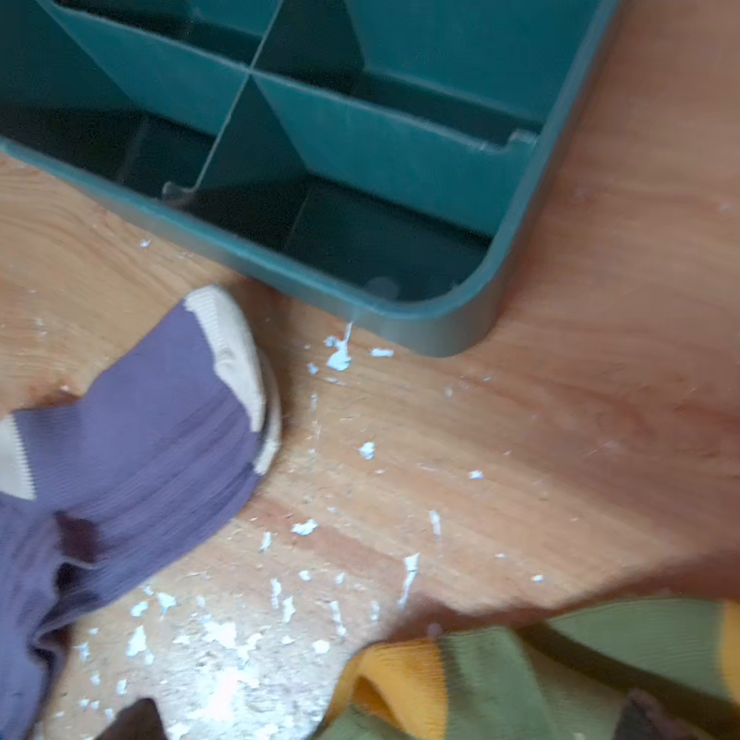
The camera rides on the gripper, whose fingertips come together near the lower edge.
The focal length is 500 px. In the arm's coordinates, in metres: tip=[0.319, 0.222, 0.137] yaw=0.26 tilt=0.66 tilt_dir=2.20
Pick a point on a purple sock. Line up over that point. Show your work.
Purple sock: pixel (113, 478)
Going straight down, the gripper lands at: (469, 603)
Gap right in the image ≈ -0.170 m
Gap up in the image ≈ 0.053 m
Image right, in the arm's axes = (cos(yaw), sin(yaw)) = (cos(0.26), sin(0.26)) = (0.966, 0.257)
Image up, in the arm's axes = (-sin(yaw), cos(yaw)) = (-0.257, 0.966)
Move = gap right · image right + gap up · image up = -0.170 · (0.966, 0.257) + 0.053 · (-0.257, 0.966) = (-0.178, 0.008) m
New position = tip + move = (0.319, 0.222) + (-0.178, 0.008) = (0.141, 0.230) m
Length of the move = √((-0.178)² + 0.008²) = 0.178 m
Lined up to begin with (within 0.02 m)? 0.178 ≥ 0.02, so no
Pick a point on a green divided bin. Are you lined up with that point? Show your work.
Green divided bin: pixel (338, 141)
Going straight down, the gripper lands at: (469, 603)
Gap right in the image ≈ -0.041 m
Gap up in the image ≈ 0.172 m
Image right, in the arm's axes = (cos(yaw), sin(yaw)) = (cos(0.26), sin(0.26)) = (0.966, 0.257)
Image up, in the arm's axes = (-sin(yaw), cos(yaw)) = (-0.257, 0.966)
Move = gap right · image right + gap up · image up = -0.041 · (0.966, 0.257) + 0.172 · (-0.257, 0.966) = (-0.084, 0.156) m
New position = tip + move = (0.319, 0.222) + (-0.084, 0.156) = (0.235, 0.378) m
Length of the move = √((-0.084)² + 0.156²) = 0.177 m
Lined up (within 0.02 m)? 0.177 ≥ 0.02, so no
